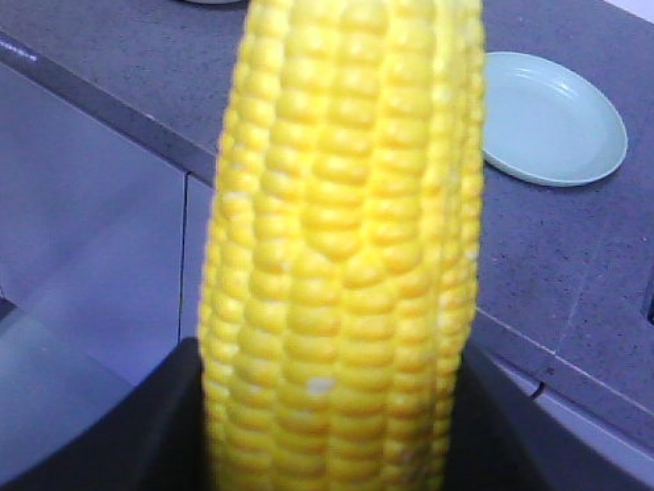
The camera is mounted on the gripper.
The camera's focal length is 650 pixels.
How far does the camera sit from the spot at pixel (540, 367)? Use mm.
575
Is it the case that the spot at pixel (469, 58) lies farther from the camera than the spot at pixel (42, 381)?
nope
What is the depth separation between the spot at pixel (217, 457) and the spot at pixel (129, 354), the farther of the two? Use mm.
1090
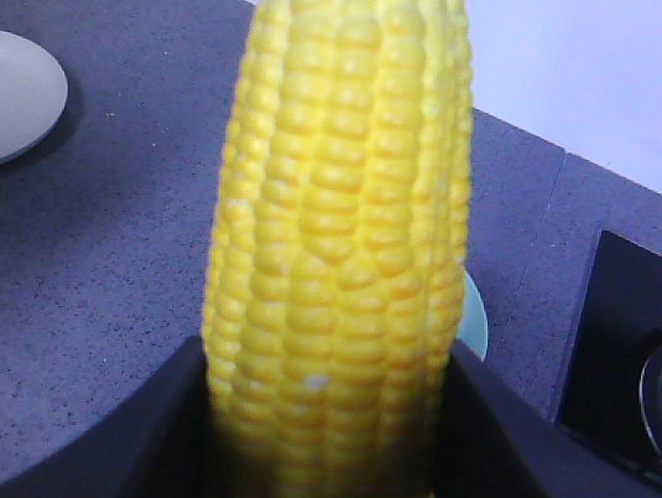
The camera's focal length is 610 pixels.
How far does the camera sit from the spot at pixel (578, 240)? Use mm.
636
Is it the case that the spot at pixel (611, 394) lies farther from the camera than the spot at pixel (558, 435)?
yep
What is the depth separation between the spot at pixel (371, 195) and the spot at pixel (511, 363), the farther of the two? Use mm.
432
